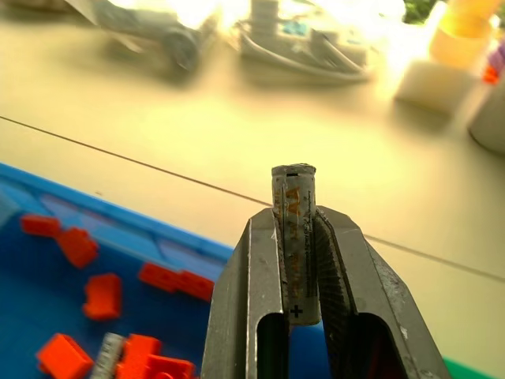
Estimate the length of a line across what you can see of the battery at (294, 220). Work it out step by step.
Physical span ≈ 4.7 cm
Edge pixels: (293, 164), (298, 325)
Apparent span = √((298 − 293)² + (325 − 164)²) = 161 px
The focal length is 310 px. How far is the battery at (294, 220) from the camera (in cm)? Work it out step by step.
Depth = focal length × physical span ÷ apparent span = 310 × 4.7 ÷ 161 = 9.0 cm
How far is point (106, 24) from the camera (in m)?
0.368
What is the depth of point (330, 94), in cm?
37.3
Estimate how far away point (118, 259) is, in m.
0.232
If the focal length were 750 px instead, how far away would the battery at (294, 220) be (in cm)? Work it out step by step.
Depth = focal length × physical span ÷ apparent span = 750 × 4.7 ÷ 161 = 21.9 cm
